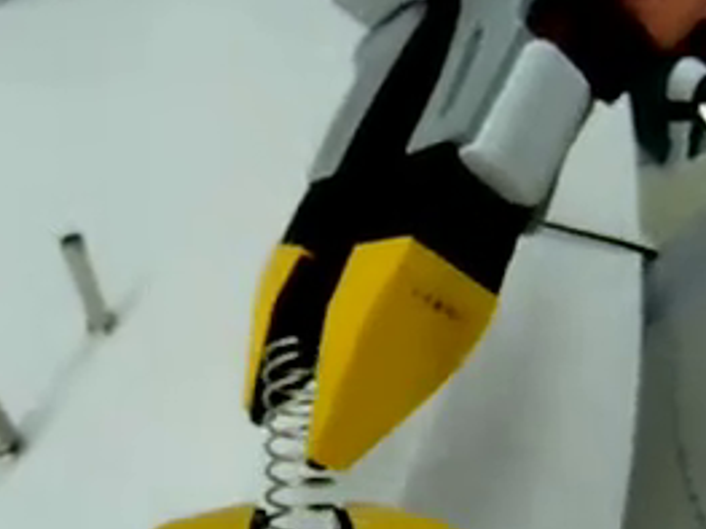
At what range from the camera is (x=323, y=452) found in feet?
0.364

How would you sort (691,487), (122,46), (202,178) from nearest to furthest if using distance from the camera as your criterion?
(691,487) → (202,178) → (122,46)

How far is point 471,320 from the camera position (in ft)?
0.374

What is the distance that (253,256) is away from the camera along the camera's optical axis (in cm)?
31.5

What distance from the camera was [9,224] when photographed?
32.6 cm

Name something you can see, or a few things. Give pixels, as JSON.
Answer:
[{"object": "spring", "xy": [283, 439]}]

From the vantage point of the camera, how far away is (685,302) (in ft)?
0.910

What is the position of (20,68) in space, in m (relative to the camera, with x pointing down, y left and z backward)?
(-0.220, 0.368, -0.532)

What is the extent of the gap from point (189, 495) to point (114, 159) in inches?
10.66

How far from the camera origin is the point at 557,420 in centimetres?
24.1

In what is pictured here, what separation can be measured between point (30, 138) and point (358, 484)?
0.384 metres

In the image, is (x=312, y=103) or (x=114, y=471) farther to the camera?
(x=312, y=103)

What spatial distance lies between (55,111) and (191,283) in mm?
277

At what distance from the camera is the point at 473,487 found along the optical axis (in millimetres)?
217

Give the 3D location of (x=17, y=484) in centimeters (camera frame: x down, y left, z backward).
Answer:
(9.6, 13.9, -19.9)

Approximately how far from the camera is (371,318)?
0.355 ft

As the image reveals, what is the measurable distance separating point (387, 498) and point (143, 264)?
0.186m

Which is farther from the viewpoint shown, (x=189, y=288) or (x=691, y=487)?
(x=189, y=288)
